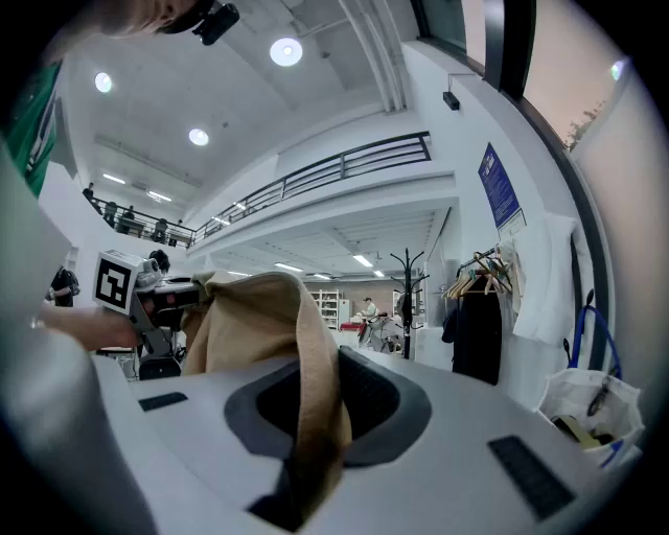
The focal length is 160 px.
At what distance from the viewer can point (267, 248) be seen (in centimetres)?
397.2

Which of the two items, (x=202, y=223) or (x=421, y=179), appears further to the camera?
(x=202, y=223)

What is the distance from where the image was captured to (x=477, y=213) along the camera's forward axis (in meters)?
1.020

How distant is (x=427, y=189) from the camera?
5.028 feet

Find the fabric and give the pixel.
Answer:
[308,402]

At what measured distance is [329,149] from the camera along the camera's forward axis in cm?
272.1

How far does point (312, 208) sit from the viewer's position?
221.5 centimetres

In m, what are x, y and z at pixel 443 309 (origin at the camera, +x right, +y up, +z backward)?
(1.075, -0.406, -1.351)

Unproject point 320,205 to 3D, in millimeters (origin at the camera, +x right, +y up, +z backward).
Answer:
(-203, 904, -2153)

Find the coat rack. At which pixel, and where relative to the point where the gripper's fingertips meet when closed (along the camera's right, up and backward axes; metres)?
[407,298], offset (0.649, -0.210, -1.207)

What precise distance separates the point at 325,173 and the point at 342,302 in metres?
5.230

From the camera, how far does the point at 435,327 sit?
4.403 ft

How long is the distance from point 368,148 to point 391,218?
1.236 metres

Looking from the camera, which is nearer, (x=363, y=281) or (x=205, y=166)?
(x=205, y=166)

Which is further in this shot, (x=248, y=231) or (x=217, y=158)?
(x=217, y=158)

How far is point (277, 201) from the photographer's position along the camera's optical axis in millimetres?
2842

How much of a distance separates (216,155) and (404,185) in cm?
472.6

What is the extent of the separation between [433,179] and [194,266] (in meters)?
6.669

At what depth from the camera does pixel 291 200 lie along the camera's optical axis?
230.6 cm
